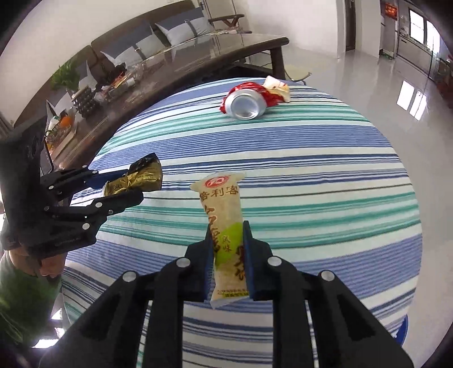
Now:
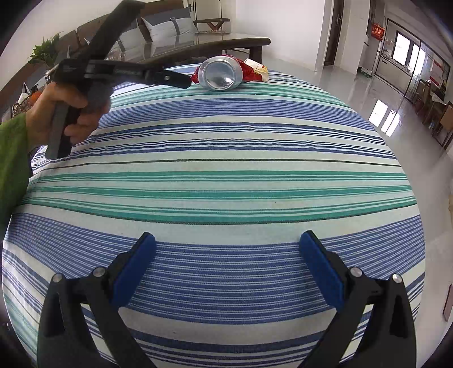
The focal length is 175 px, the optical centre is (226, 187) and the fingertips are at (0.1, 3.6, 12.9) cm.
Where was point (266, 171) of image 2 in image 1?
[285, 207]
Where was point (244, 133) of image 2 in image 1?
[270, 170]
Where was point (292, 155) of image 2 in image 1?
[308, 189]
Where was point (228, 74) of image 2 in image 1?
[252, 107]
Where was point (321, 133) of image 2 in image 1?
[335, 161]
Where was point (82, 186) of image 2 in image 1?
[141, 218]
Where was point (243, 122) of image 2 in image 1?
[269, 158]
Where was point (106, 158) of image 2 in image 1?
[158, 193]
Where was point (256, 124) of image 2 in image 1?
[279, 159]
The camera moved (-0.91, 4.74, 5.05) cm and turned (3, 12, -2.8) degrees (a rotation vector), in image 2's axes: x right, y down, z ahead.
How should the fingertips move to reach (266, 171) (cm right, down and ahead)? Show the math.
In image 1: (285, 207)
Lens distortion: small
Corrected for the turn = (285, 207) rotated by (-3, -12, 2.8) degrees = (245, 217)
Parallax in y = 217 - 171 = 46 px
Pixels from centre = 217 - 187 = 30 px
Depth = (focal length * move down - pixels from centre * move ahead) / parallax = (175 * 4.74 - 30 * 5.05) / 46 = (829.5 - 151.5) / 46 = 678 / 46 = 14.7 cm
Right of the camera: about 3.5 cm
Down from the camera: about -1.4 cm
Offset = (right, down, depth) - fingertips = (3.5, -1.4, 14.7) - (0.1, 3.6, 12.9) = (3.4, -5.0, 1.8) cm
Would closing now pinch that exact spot? no
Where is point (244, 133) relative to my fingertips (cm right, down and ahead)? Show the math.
In image 1: (270, 170)
Lens distortion: small
Corrected for the turn = (270, 170) rotated by (-3, -12, 2.8) degrees = (233, 181)
Parallax in y = 181 - 133 = 48 px
Pixels from centre = 181 - 187 = -6 px
Depth = (focal length * move down - pixels from centre * move ahead) / parallax = (175 * 4.74 - (-6) * 5.05) / 48 = (829.5 - (-30.3)) / 48 = 859.8 / 48 = 17.9 cm
Right of the camera: about 2.0 cm
Down from the camera: about -5.8 cm
Offset = (right, down, depth) - fingertips = (2.0, -5.8, 17.9) - (0.1, 3.6, 12.9) = (1.9, -9.4, 5.0) cm
Would closing now pinch that exact spot? no
